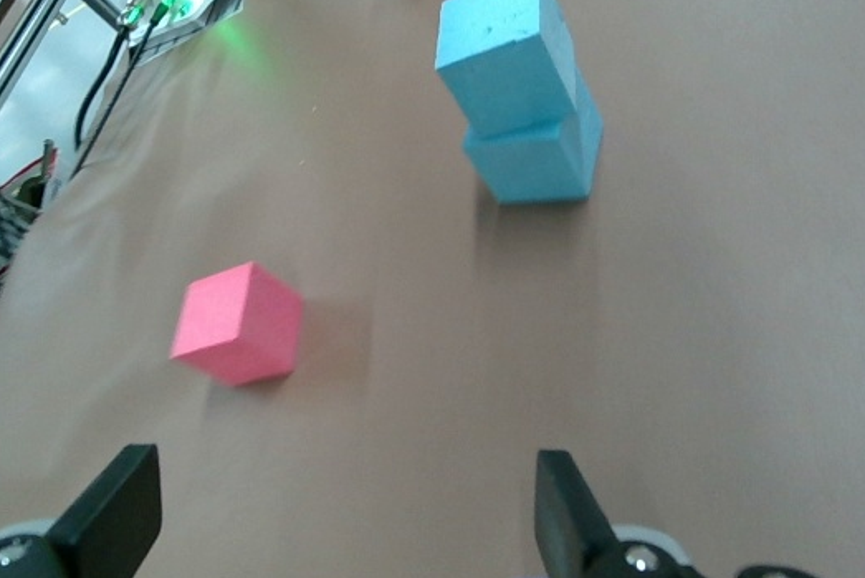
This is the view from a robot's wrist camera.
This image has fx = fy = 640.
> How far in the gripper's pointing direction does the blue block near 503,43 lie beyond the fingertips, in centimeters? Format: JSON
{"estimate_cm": 16.4}
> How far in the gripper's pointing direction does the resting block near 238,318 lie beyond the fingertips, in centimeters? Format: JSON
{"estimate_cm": 24.4}
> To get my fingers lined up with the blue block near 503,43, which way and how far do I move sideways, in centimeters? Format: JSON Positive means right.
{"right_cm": 6.5}
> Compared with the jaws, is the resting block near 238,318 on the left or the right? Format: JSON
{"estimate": "left"}
